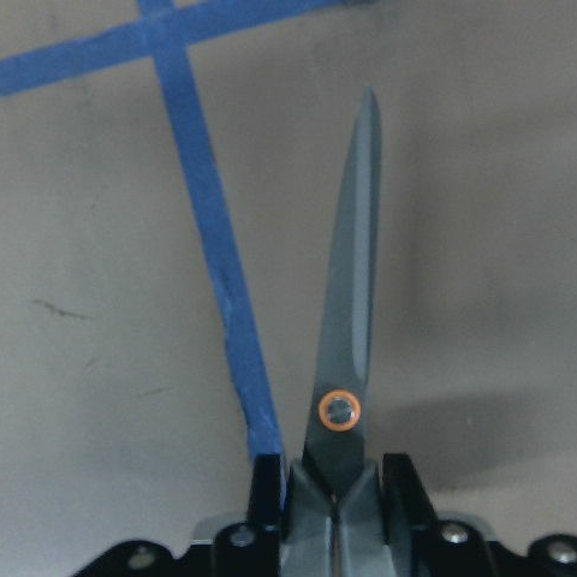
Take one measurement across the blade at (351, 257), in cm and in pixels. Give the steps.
Real size ≈ 11.1 cm
Edge pixels: (330, 494), (367, 89)
Size in the image = √((367 − 330)² + (494 − 89)²) = 407 px
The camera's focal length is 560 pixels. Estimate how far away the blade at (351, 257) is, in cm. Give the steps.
Distance from the camera = focal length × real size ÷ size in the image = 560 × 11.1 ÷ 407 = 15.3 cm
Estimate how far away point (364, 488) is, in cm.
14.6
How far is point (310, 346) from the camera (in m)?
0.17
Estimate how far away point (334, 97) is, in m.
0.16
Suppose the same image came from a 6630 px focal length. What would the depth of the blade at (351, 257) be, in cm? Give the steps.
Distance from the camera = focal length × real size ÷ size in the image = 6630 × 11.1 ÷ 407 = 180.8 cm
